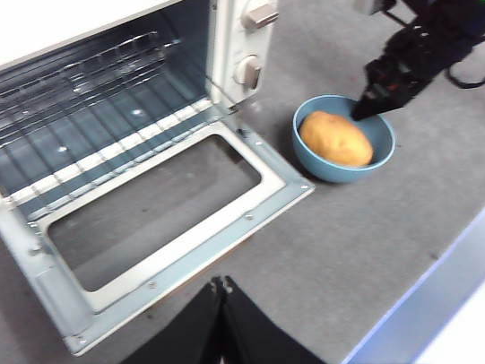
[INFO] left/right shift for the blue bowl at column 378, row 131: Right: 7 inches.
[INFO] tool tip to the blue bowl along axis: 15 inches.
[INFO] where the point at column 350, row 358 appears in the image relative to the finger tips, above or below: Below.
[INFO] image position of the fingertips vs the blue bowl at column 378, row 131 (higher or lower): Lower.
